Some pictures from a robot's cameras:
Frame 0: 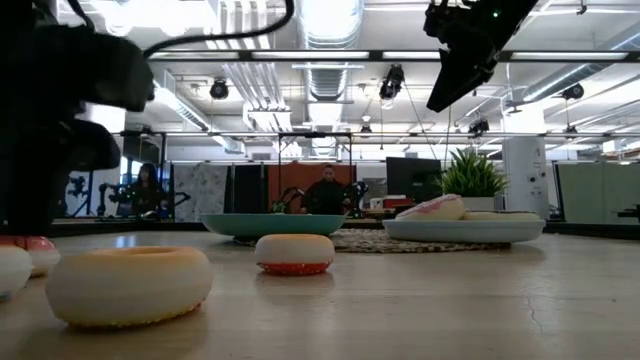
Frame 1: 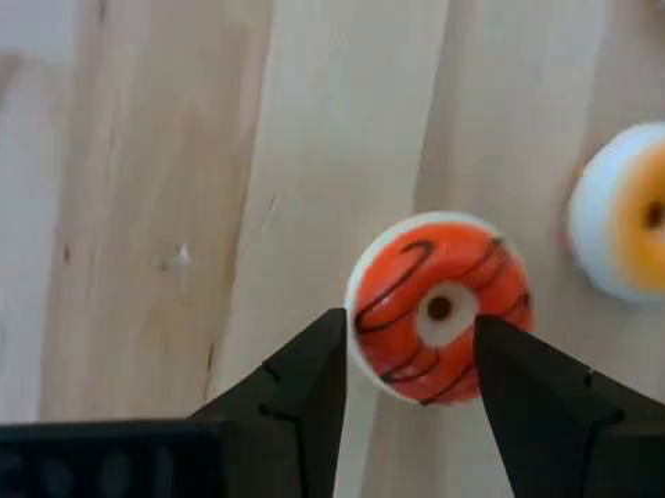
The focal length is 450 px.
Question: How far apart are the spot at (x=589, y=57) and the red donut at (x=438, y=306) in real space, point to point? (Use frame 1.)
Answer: Around 88 mm.

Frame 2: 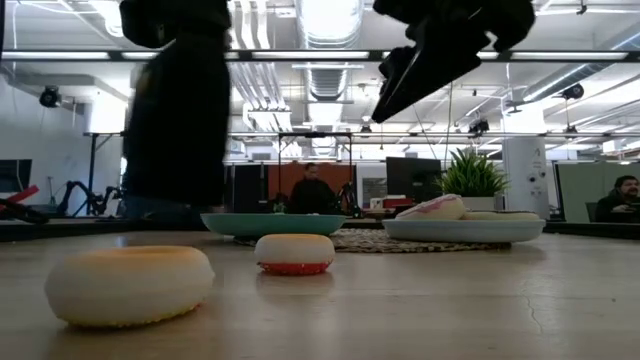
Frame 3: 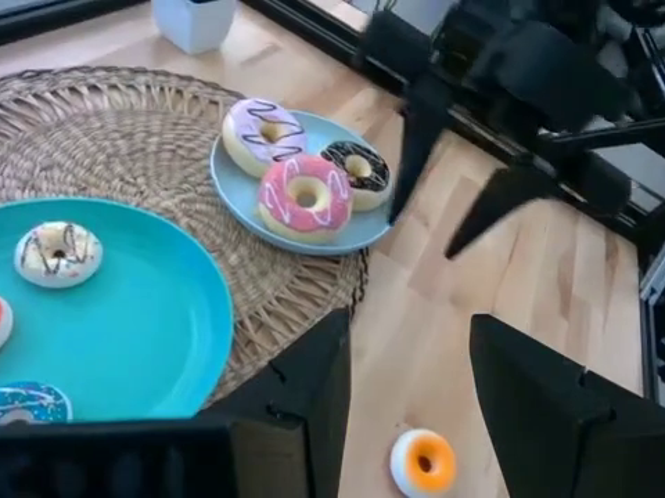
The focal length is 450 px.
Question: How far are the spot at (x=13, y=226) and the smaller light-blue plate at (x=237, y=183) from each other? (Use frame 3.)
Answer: Around 167 mm.

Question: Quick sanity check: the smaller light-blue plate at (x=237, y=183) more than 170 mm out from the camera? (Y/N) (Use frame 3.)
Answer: Y.

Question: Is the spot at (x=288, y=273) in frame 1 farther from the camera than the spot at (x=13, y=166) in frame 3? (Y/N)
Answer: N.

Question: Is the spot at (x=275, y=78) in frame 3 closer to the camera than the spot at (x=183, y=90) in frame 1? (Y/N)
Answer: N.

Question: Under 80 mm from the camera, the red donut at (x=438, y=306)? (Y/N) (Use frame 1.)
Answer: N.

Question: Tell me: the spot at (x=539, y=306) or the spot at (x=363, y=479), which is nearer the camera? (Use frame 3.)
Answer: The spot at (x=363, y=479).

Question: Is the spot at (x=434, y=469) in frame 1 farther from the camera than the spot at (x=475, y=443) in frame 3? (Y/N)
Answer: N.

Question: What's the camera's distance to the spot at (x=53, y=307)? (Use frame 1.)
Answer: Around 119 mm.

